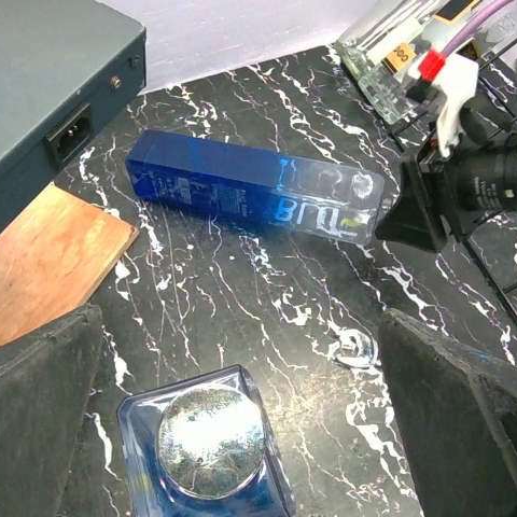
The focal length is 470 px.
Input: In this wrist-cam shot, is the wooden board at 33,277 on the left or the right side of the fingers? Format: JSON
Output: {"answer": "left"}
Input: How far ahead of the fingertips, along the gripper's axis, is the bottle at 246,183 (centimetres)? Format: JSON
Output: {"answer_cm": 30.4}
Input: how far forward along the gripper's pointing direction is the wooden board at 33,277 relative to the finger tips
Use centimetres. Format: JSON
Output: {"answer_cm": 21.6}
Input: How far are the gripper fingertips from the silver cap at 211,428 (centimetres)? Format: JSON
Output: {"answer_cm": 3.4}
